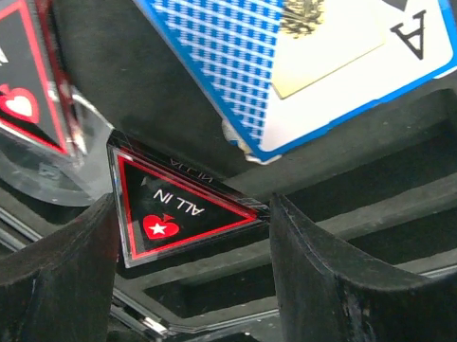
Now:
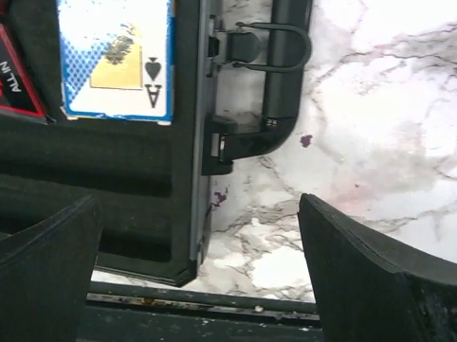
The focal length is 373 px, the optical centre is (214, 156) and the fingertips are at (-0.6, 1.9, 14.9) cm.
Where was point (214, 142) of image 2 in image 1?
out of view
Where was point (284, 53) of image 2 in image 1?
out of view
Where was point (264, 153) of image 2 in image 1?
out of view
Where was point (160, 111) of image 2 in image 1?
[440, 56]
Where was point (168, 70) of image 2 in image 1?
out of view
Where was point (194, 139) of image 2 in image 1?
out of view
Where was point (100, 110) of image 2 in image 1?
[320, 121]
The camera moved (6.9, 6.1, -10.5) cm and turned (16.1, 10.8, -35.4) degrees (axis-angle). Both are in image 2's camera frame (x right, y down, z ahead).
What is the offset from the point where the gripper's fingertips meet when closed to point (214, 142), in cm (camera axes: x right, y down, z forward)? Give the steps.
Same point in image 1: out of view, so can't triangulate
Depth by eye ≈ 23.0 cm
Right of the camera = (x - centre x) × depth / focal length = (214 - 214) × 23.0 / 373 = 0.0 cm
Down from the camera = (y - centre y) × depth / focal length = (142 - 156) × 23.0 / 373 = -0.9 cm
Offset = (right, down, depth) - fingertips = (0.0, -0.9, 23.0) - (-0.6, 1.9, 14.9) = (0.6, -2.8, 8.1) cm
Between the fingers? no
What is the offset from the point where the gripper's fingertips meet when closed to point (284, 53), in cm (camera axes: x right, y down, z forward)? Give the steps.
Same point in image 1: out of view, so can't triangulate
Depth by eye ≈ 22.8 cm
Right of the camera = (x - centre x) × depth / focal length = (284 - 214) × 22.8 / 373 = 4.3 cm
Down from the camera = (y - centre y) × depth / focal length = (53 - 156) × 22.8 / 373 = -6.3 cm
Offset = (right, down, depth) - fingertips = (4.3, -6.3, 22.8) - (-0.6, 1.9, 14.9) = (4.9, -8.2, 7.9) cm
Between the fingers? no
